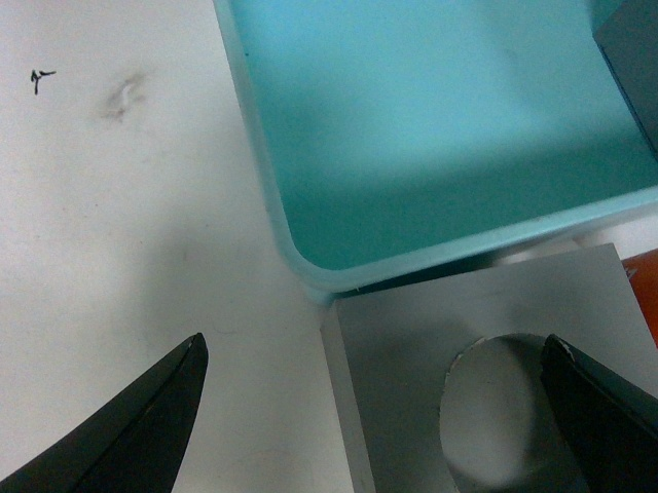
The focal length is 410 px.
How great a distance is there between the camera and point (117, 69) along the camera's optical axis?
0.221 metres

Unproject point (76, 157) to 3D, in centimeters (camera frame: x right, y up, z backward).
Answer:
(-12.7, 4.8, -20.6)

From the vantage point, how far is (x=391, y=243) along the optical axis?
0.203 m

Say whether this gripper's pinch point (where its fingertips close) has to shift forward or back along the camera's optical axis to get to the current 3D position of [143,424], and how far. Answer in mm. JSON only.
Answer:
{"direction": "back", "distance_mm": 30}

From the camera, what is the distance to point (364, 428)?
10.6cm

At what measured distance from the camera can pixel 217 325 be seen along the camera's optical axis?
189 mm

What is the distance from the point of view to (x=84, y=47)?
22.3cm

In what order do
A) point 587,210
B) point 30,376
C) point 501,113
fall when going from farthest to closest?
point 501,113 → point 30,376 → point 587,210

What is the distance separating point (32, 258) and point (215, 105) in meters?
0.117

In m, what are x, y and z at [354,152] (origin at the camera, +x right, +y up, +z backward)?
(0.013, 0.052, -0.215)

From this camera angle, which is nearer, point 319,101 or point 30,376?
point 30,376

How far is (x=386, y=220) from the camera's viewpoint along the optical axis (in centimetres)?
20.6

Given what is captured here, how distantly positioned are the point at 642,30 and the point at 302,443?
0.272 m

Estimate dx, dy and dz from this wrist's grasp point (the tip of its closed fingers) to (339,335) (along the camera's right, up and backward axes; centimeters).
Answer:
(-0.6, -0.2, -1.6)

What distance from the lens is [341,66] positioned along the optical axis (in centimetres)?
23.0

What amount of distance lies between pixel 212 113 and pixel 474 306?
17.0cm

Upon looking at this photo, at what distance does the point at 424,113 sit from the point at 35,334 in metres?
0.220

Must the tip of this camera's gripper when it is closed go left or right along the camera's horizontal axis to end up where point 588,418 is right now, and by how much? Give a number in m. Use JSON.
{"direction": "right", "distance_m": 0.045}

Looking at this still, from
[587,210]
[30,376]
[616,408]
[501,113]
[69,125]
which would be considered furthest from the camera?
[501,113]

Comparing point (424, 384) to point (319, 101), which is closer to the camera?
point (424, 384)

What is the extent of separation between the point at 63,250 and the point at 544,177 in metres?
0.247

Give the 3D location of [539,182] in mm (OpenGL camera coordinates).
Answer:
(113, 38, -219)

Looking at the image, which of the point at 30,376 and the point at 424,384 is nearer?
the point at 424,384

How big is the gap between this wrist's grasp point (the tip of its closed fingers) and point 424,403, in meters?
0.026

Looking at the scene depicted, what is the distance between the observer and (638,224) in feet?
0.725

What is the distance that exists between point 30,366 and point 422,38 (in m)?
0.264

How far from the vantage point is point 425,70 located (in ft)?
0.770
